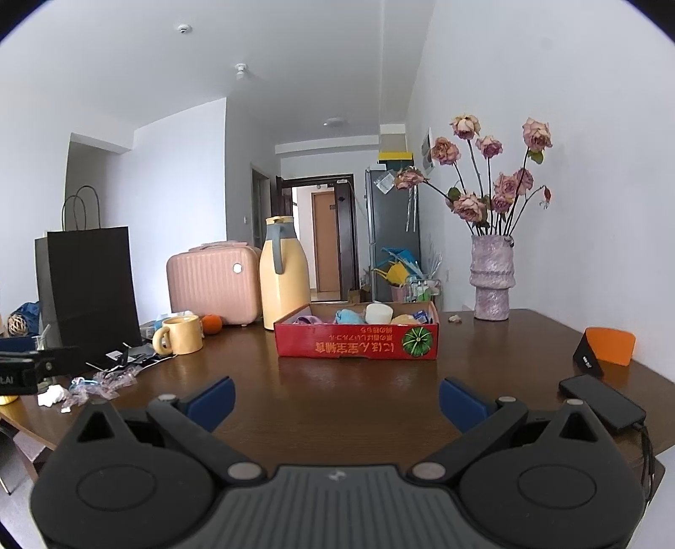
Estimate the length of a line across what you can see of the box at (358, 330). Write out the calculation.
Physical size ≈ 32.4 cm
Endpoints: (274, 330), (438, 330)
Apparent size = 438 − 274 = 164 px
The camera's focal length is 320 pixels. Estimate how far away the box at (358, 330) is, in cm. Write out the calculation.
Distance from the camera = focal length × physical size / apparent size = 320 × 32.4 / 164 = 63.2 cm
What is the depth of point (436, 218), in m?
2.479
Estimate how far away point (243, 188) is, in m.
3.452
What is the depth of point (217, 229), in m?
3.036
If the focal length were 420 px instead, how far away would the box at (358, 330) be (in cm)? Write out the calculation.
Distance from the camera = focal length × physical size / apparent size = 420 × 32.4 / 164 = 83.0 cm
